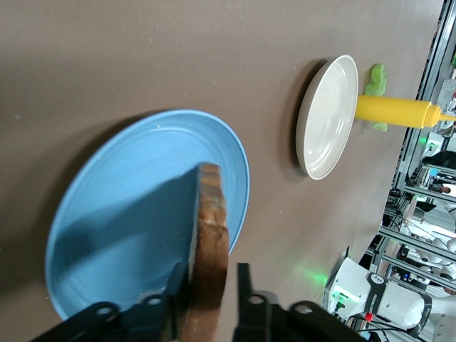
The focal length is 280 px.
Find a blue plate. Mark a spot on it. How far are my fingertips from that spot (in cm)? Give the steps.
Where the fingertips would meet: pixel (212, 278), depth ~ 16.4 cm
Blue plate: pixel (121, 233), depth ~ 21.5 cm
Forward = object depth - fingertip depth = 21.5 - 16.4 = 5.1 cm
Right of the fingertips ~ -7.5 cm
Down from the fingertips ~ -1.6 cm
Total distance = sqrt(forward**2 + right**2 + down**2) = sqrt(5.1**2 + (-7.5)**2 + (-1.6)**2) = 9.2 cm
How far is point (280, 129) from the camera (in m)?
0.376
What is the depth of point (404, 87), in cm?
96.6
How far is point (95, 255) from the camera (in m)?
0.202
